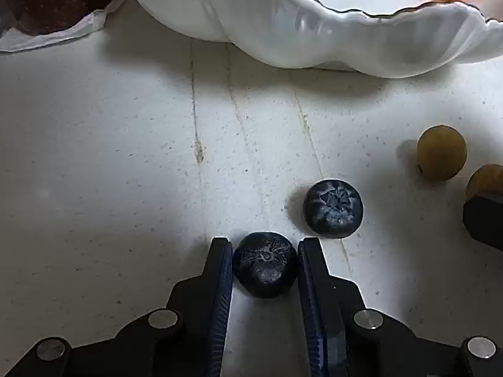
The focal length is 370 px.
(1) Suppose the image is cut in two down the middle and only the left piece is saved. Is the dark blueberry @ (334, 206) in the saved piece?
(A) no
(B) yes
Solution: A
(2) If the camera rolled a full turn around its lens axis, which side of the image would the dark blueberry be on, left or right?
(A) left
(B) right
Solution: B
